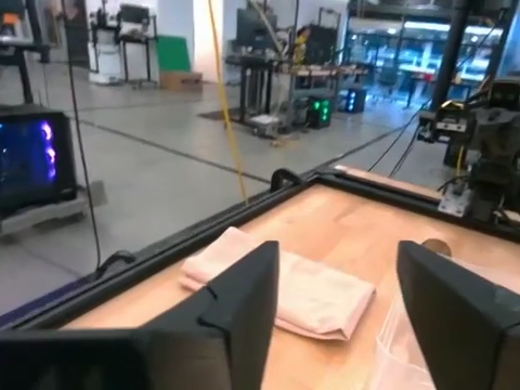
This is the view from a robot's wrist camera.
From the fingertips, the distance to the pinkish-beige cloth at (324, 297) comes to 33.3 centimetres.
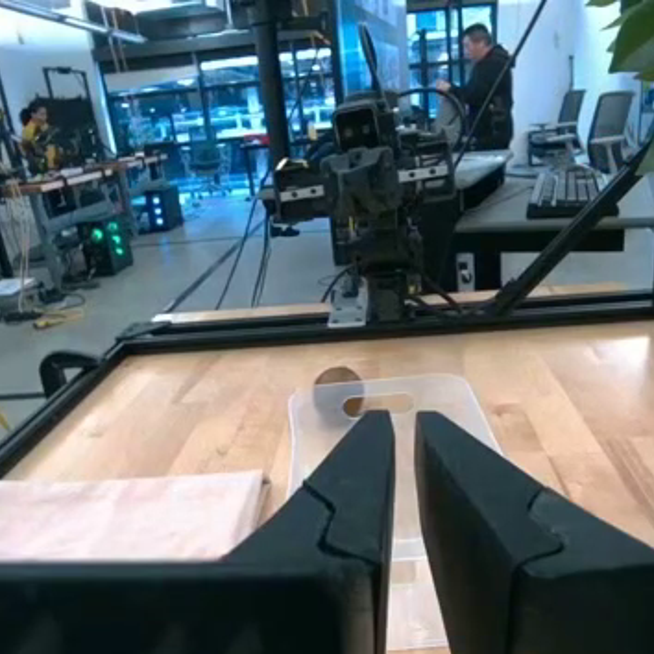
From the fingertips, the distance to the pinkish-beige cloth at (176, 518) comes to 37.1 centimetres.
